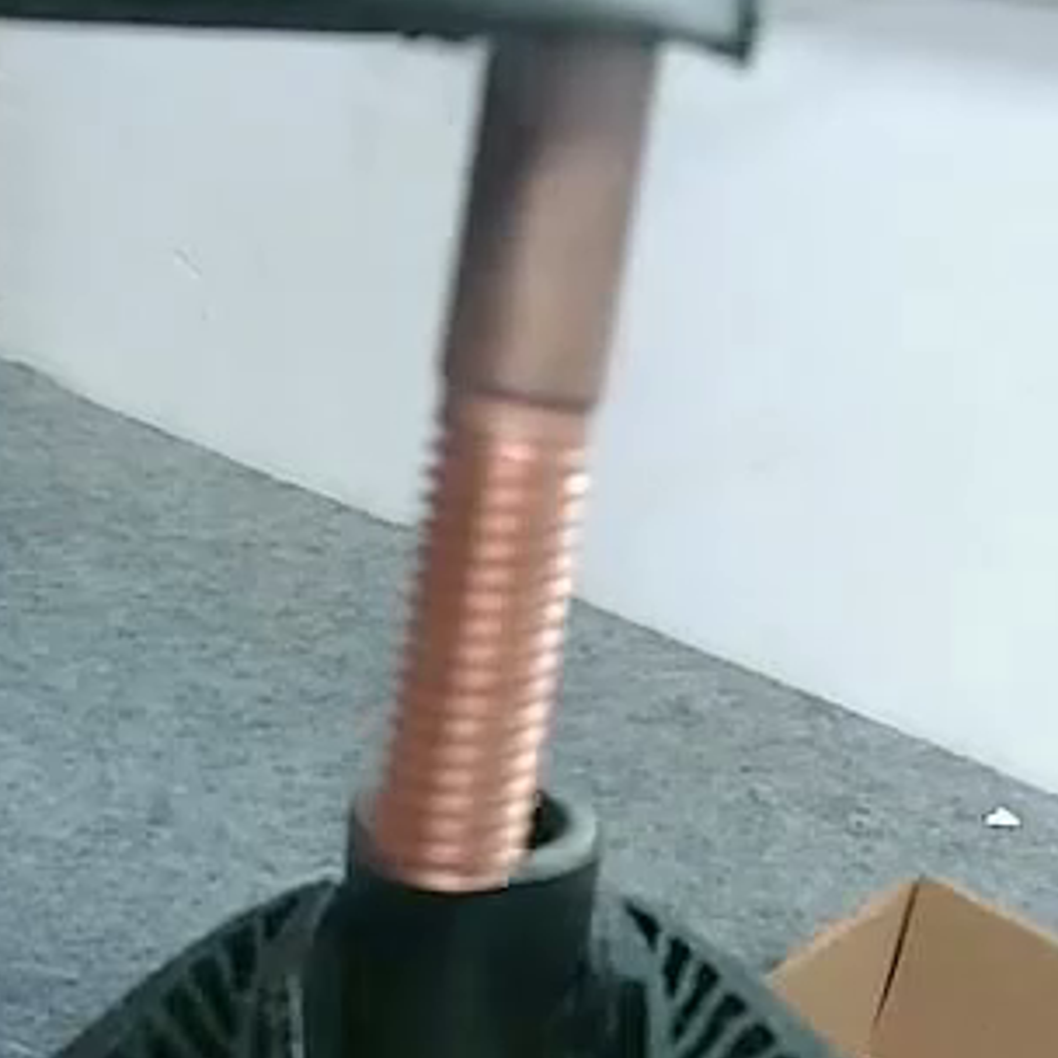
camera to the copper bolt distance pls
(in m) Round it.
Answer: about 0.09 meters
